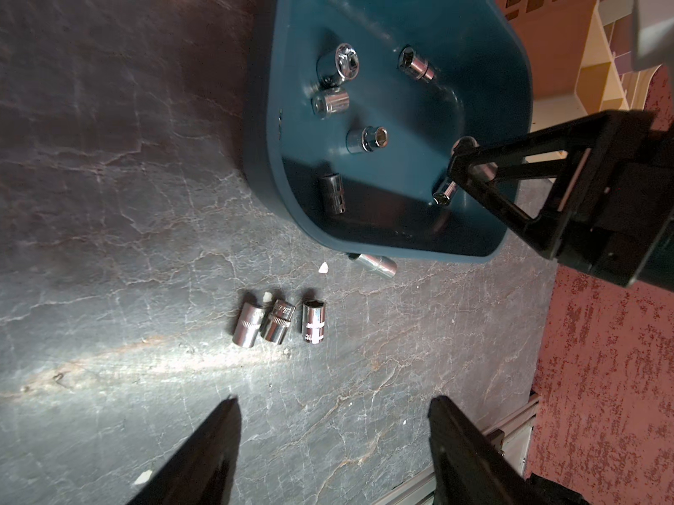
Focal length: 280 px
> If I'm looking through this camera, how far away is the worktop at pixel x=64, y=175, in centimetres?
Looks like 12 cm.
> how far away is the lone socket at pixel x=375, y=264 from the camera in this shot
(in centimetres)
I'd estimate 23 cm.
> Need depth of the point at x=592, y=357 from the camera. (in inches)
Roughly 23 in.
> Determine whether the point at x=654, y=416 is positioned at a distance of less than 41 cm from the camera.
No.
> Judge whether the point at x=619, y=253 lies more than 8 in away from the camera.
No.
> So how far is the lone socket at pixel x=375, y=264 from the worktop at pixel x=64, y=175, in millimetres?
Close to 189 mm.
